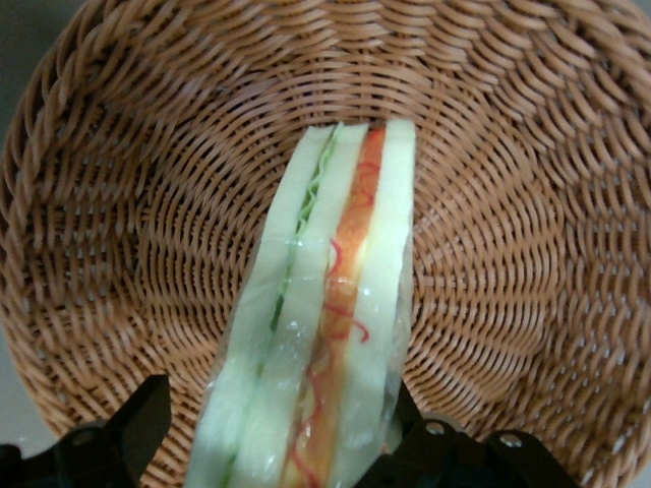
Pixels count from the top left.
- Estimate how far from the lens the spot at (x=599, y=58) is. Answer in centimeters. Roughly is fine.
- around 14 centimeters
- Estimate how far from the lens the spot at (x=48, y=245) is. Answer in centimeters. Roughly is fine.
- around 17 centimeters
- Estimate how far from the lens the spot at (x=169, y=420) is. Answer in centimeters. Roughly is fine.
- around 16 centimeters
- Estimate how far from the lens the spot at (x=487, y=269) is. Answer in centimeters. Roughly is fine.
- around 19 centimeters
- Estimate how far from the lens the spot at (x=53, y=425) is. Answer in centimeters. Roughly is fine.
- around 18 centimeters
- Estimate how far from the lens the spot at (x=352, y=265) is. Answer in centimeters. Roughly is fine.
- around 13 centimeters
